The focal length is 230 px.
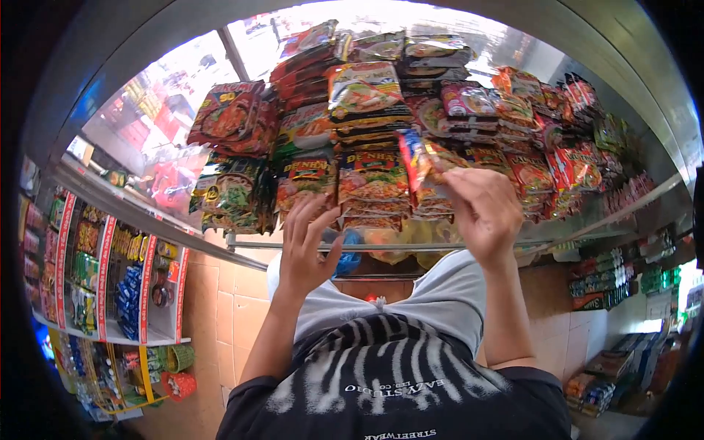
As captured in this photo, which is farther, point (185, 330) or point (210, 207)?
point (185, 330)

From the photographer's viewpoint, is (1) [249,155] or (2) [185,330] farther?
(2) [185,330]

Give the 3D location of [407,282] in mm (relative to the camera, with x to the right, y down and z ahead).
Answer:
(206, 324, 1094)

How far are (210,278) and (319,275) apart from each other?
3.800 ft

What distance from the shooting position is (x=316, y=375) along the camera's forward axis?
285mm

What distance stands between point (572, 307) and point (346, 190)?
1757 millimetres

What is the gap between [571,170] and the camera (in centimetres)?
33.2

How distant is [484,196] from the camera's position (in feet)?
0.73

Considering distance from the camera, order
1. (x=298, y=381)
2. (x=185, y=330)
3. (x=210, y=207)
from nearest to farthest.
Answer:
(x=298, y=381)
(x=210, y=207)
(x=185, y=330)

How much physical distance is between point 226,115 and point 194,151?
6.172 feet

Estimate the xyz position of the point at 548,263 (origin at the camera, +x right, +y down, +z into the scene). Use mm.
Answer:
(1208, 297, 1114)

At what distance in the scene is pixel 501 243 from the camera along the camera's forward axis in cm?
22.0

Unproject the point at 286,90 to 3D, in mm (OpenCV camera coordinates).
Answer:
(-177, -283, 421)

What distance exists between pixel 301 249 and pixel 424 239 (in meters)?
0.74

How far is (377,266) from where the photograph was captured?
1340 mm

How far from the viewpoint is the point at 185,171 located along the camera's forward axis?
1.14m

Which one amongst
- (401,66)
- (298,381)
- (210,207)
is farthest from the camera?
(401,66)

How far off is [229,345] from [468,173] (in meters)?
1.42

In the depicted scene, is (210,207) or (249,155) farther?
(249,155)

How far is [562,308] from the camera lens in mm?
1004

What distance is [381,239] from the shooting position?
93.3 centimetres

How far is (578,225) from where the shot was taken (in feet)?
2.38

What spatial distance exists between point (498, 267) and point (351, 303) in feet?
1.22
